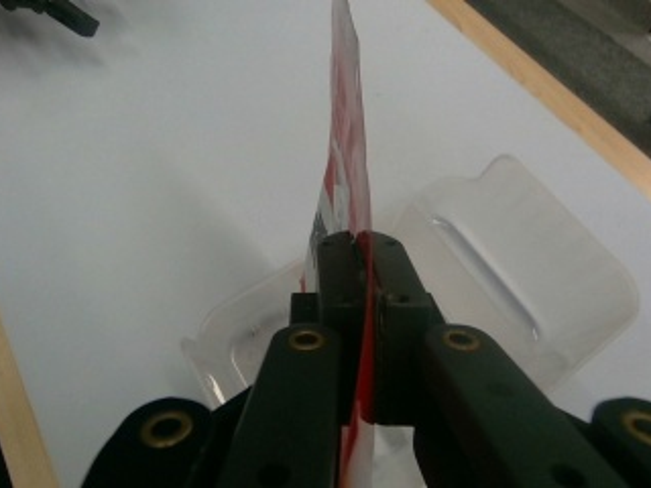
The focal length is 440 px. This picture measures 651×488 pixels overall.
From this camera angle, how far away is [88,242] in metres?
0.352

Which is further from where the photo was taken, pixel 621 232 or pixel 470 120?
pixel 470 120

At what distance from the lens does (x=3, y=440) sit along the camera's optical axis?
293 mm

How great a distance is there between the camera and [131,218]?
0.363 meters

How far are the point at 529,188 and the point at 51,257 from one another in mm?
360

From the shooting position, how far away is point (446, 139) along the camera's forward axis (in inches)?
16.24

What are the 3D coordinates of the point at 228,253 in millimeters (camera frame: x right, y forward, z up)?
(-78, 355, -7)

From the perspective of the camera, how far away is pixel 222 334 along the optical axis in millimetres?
328

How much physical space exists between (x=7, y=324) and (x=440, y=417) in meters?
0.362

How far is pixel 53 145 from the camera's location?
1.278 ft

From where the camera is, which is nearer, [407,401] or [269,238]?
[407,401]

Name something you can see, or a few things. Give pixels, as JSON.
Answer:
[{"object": "clear plastic tray", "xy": [509, 253]}]

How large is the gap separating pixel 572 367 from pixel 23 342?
0.399 metres

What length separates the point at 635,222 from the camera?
0.386 meters

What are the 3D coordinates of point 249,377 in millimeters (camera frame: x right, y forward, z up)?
(-55, 317, -96)

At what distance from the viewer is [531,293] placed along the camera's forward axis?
1.118 feet

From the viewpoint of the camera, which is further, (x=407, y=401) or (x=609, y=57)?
(x=609, y=57)

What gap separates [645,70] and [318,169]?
4.761 feet
